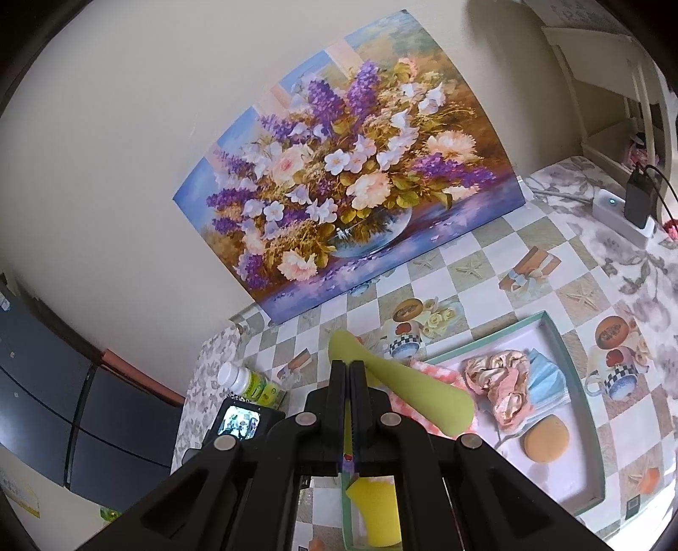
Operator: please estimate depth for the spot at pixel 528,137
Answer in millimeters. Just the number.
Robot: 337
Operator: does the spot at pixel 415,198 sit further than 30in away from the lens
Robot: no
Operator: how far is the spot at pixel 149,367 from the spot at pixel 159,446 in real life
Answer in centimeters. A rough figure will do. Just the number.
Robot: 50
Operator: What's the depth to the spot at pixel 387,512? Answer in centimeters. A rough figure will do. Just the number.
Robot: 21
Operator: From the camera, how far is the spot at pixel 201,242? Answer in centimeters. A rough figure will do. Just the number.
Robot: 59
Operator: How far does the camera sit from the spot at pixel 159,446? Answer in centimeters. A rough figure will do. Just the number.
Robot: 110
